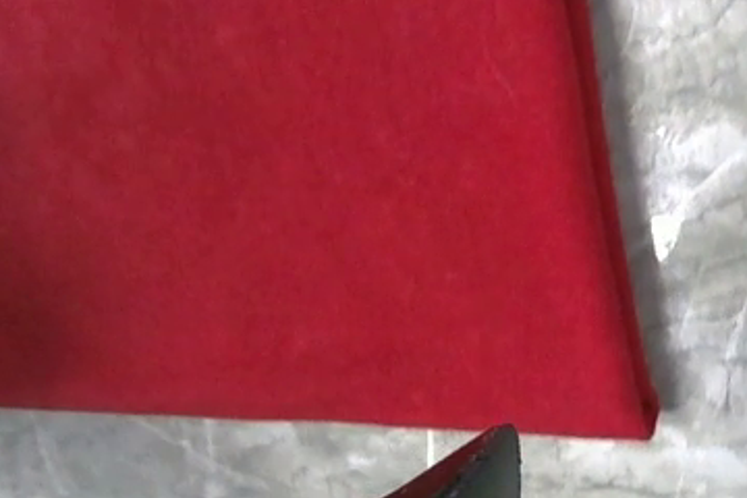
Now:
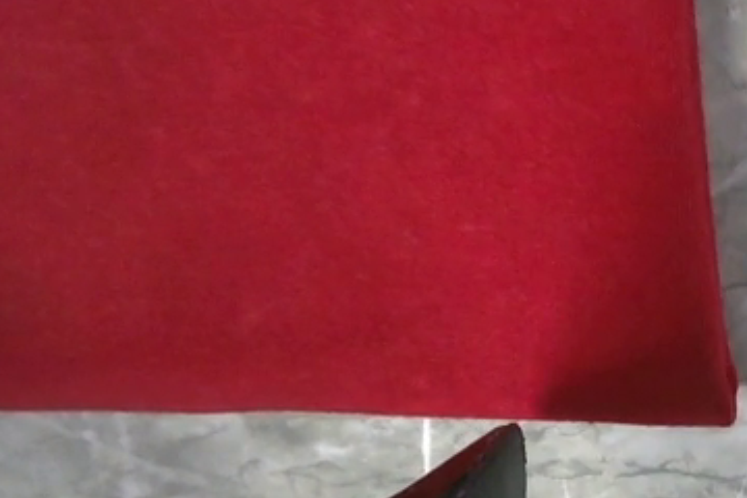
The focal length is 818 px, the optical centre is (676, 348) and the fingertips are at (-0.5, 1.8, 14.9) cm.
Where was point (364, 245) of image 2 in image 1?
[378, 289]
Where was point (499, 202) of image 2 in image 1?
[469, 257]
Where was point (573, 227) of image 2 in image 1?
[521, 277]
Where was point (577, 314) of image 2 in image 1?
[528, 346]
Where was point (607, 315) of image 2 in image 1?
[551, 347]
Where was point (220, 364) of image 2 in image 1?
[277, 380]
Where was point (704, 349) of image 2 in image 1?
[624, 378]
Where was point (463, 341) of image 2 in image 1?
[448, 366]
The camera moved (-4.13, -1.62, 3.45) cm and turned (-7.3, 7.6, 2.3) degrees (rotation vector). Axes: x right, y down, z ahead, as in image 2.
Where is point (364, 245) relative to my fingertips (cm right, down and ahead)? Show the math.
In image 1: (378, 289)
Lens distortion: small
Without the rotation = (378, 289) rotated by (7.3, -7.6, -2.3) degrees = (237, 191)
Shift in x = 237 - 364 = -127 px
Pixels from centre = 237 - 676 = -439 px
Depth = (focal length * move right - pixels from centre * move ahead) / shift = (818 * (-4.13) - (-439) * 3.45) / (-127) = (-3378.34 - (-1514.55)) / (-127) = -1863.79 / (-127) = 14.7 cm
Right of the camera = (x - centre x) * depth / focal length = (364 - 676) * 14.7 / 818 = -5.6 cm
Down from the camera = (y - centre y) * depth / focal length = (245 - 348) * 14.7 / 818 = -1.9 cm
From the fingertips = (right, down, depth) - fingertips = (-5.6, -1.9, 14.7) - (-0.5, 1.8, 14.9) = (-5.1, -3.7, -0.2) cm
Between the fingers? no
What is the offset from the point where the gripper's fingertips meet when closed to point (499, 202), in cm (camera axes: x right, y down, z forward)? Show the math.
In image 1: (469, 257)
Lens distortion: small
Without the rotation = (469, 257) rotated by (7.3, -7.6, -2.3) degrees = (336, 154)
Shift in x = 336 - 499 = -163 px
Pixels from centre = 336 - 676 = -340 px
Depth = (focal length * move right - pixels from centre * move ahead) / shift = (818 * (-4.13) - (-340) * 3.45) / (-163) = (-3378.34 - (-1173)) / (-163) = -2205.34 / (-163) = 13.5 cm
Right of the camera = (x - centre x) * depth / focal length = (499 - 676) * 13.5 / 818 = -2.9 cm
Down from the camera = (y - centre y) * depth / focal length = (202 - 348) * 13.5 / 818 = -2.4 cm
From the fingertips = (right, down, depth) - fingertips = (-2.9, -2.4, 13.5) - (-0.5, 1.8, 14.9) = (-2.4, -4.2, -1.4) cm
Between the fingers? no
